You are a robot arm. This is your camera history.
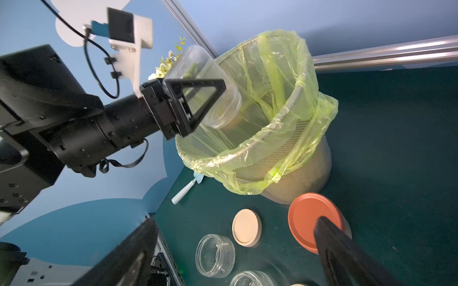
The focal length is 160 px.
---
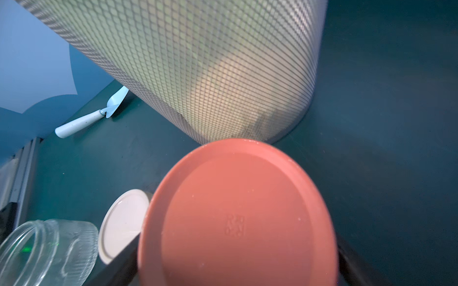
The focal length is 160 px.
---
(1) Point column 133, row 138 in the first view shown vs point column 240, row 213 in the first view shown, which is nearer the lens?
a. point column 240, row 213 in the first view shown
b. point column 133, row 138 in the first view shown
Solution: b. point column 133, row 138 in the first view shown
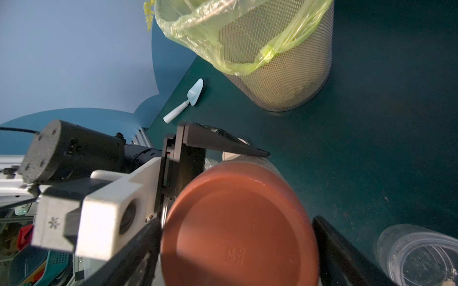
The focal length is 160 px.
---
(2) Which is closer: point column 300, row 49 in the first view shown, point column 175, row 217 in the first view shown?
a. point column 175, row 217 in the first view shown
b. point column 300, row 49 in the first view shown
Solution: b. point column 300, row 49 in the first view shown
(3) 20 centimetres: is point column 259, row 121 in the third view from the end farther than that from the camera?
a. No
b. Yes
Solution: b. Yes
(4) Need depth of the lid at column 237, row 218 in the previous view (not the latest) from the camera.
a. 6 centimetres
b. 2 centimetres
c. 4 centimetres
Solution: a. 6 centimetres
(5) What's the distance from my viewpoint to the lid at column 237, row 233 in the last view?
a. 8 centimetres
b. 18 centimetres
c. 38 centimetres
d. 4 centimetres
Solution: a. 8 centimetres
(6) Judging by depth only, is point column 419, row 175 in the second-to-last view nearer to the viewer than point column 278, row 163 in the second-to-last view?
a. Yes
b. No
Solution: b. No
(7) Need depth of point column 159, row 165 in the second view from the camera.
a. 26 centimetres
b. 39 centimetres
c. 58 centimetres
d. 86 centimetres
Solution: a. 26 centimetres
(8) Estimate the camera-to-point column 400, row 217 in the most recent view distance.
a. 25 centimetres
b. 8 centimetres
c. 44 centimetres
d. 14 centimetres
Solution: a. 25 centimetres
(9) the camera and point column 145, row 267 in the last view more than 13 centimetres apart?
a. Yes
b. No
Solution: b. No
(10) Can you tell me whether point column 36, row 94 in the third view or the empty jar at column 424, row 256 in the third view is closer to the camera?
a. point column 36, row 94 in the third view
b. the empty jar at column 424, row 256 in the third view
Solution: b. the empty jar at column 424, row 256 in the third view
